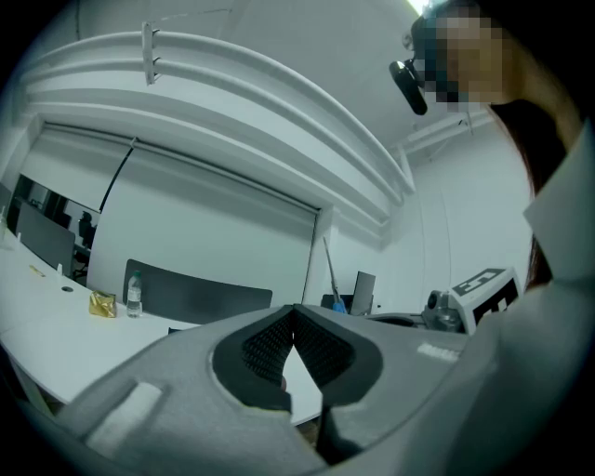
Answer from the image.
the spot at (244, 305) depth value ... 72.5 centimeters.
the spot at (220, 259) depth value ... 92.9 centimeters.
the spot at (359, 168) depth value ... 106.0 centimeters.
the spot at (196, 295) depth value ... 60.5 centimeters.
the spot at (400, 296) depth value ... 142.0 centimeters.
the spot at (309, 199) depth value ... 128.6 centimeters.
